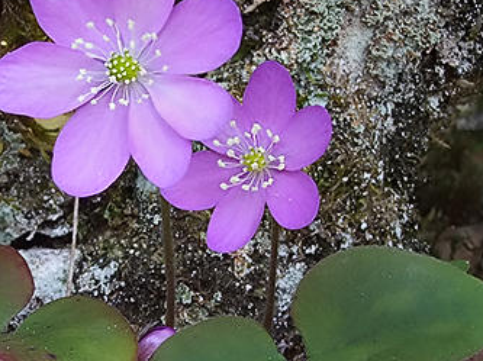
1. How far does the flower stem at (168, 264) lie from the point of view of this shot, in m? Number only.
0.18
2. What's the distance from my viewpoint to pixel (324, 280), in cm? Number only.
18
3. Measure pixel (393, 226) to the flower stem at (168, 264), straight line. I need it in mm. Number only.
46
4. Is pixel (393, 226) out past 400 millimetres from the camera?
no
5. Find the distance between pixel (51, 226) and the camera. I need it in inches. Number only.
8
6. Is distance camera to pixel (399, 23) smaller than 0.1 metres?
no
